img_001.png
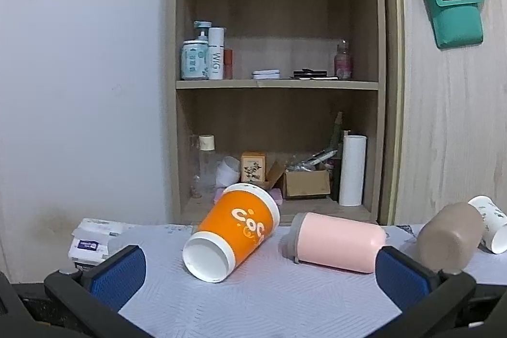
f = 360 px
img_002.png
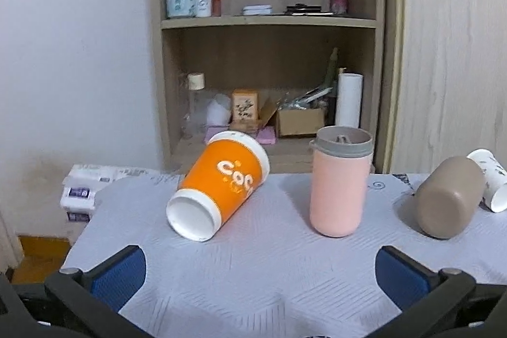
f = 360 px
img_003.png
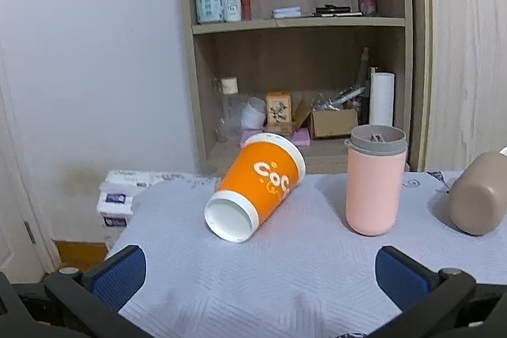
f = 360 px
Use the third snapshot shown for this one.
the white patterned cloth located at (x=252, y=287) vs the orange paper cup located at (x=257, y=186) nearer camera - the white patterned cloth
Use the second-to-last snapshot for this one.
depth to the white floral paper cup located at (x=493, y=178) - 425 mm
